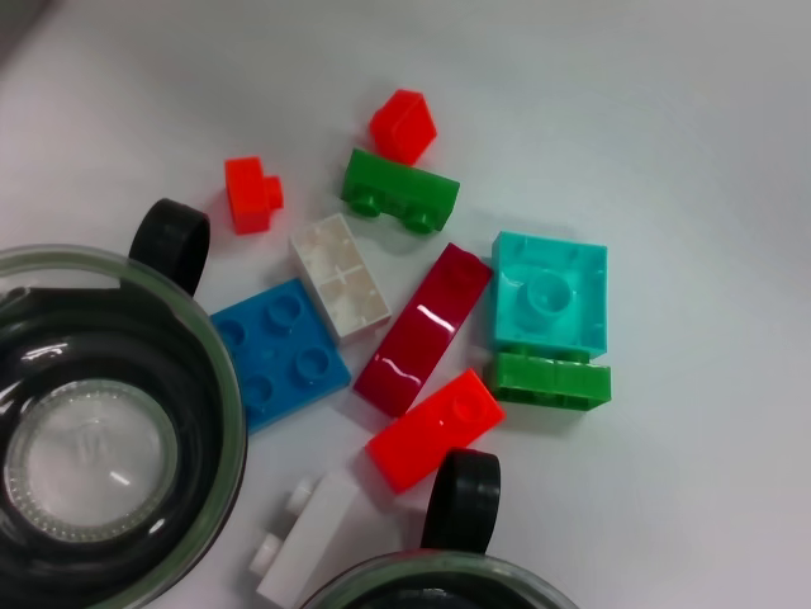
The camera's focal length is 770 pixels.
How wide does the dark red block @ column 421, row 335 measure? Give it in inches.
0.6 inches
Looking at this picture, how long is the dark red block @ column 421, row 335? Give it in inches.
1.9 inches
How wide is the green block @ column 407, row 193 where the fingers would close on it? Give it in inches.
0.6 inches
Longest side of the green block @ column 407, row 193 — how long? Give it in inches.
1.2 inches
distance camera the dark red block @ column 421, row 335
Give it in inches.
8.1 inches
